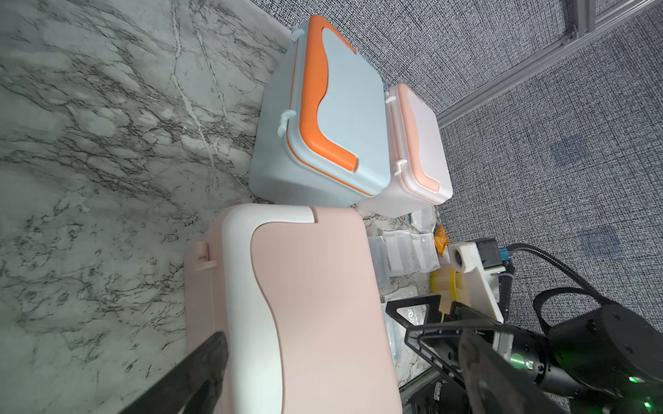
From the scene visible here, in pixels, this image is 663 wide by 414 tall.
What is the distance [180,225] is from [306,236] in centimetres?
17.3

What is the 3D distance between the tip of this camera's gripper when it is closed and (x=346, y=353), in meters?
0.110

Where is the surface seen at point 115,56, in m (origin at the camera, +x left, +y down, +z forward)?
(0.259, -0.169, 0.269)

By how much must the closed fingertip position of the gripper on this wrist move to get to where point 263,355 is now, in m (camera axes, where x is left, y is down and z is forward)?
(0.048, 0.037, 0.053)

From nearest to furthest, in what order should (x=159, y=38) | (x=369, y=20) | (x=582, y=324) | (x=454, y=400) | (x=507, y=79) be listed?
(x=582, y=324), (x=159, y=38), (x=454, y=400), (x=369, y=20), (x=507, y=79)

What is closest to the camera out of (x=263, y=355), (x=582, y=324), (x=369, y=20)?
(x=263, y=355)

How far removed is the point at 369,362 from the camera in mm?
202

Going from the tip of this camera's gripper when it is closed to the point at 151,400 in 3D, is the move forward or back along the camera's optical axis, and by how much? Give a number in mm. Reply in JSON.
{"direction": "back", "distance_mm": 34}

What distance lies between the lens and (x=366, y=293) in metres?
0.221

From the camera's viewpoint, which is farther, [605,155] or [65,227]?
[605,155]

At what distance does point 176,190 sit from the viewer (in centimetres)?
27.4

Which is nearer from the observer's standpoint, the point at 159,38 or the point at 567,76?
the point at 159,38

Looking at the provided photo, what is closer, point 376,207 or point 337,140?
point 337,140

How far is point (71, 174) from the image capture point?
22.0 centimetres

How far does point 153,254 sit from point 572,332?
1.366 feet

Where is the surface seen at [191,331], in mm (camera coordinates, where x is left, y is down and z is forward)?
(145, 111, 227)

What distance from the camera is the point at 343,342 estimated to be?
19.0 centimetres

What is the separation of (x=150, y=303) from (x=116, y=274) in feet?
0.132

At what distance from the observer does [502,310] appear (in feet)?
0.799

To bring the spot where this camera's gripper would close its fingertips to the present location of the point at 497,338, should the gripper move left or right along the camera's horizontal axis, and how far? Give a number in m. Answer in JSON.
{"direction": "right", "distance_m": 0.137}

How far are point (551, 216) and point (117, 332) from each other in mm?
903

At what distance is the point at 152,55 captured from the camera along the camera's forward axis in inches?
11.71

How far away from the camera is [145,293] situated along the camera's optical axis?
9.14 inches

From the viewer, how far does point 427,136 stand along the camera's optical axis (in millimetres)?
457

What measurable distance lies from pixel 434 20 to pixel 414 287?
61.1 cm

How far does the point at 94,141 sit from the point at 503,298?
0.454m

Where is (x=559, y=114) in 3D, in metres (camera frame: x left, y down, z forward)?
(-0.618, -0.254, 0.647)
